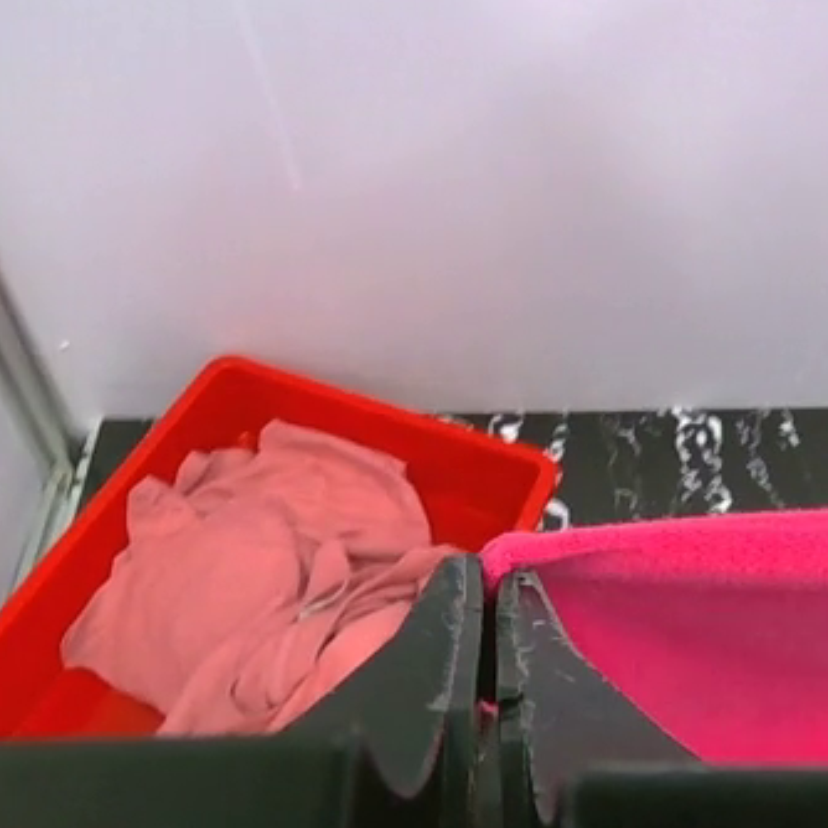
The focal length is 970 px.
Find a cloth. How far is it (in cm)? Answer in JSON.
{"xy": [273, 566], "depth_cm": 66.4}
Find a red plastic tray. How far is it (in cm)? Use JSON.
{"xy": [484, 484], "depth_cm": 73.5}
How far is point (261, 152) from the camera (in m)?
0.633
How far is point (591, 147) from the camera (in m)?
0.644
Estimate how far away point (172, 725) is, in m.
0.567
